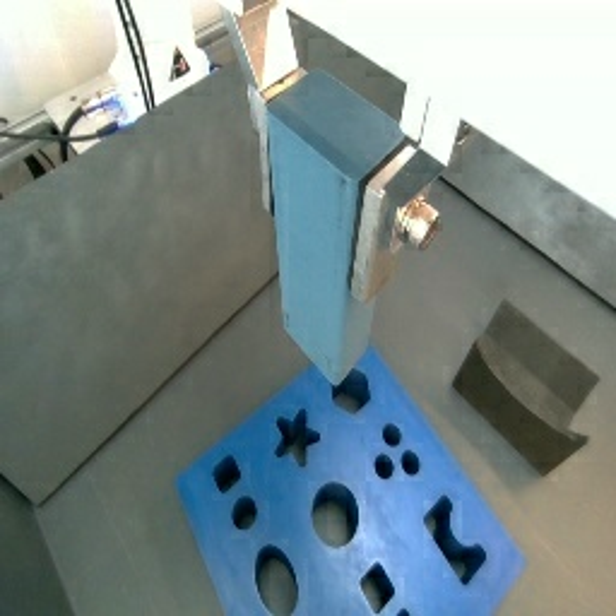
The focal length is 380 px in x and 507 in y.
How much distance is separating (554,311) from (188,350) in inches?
19.18

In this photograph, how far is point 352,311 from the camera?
15.6 centimetres

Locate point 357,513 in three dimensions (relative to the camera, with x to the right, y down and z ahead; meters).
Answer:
(0.052, 0.140, 0.345)

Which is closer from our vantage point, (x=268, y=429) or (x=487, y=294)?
(x=268, y=429)

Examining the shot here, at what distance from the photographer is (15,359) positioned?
0.36 metres

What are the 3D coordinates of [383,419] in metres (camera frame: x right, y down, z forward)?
(0.084, 0.083, 0.381)

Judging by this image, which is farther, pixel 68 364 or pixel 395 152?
pixel 68 364

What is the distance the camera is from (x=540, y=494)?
0.40 meters

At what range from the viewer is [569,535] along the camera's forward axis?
380 mm

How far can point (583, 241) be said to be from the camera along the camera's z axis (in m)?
0.52

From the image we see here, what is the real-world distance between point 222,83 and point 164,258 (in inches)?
6.96

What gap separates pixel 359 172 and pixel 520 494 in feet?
1.32

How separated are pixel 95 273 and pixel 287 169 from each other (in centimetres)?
34.4

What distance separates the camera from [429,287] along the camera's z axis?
52.5 centimetres

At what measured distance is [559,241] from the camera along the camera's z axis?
537mm

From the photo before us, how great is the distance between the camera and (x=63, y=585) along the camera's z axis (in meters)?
0.35

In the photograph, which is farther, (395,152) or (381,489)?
(381,489)
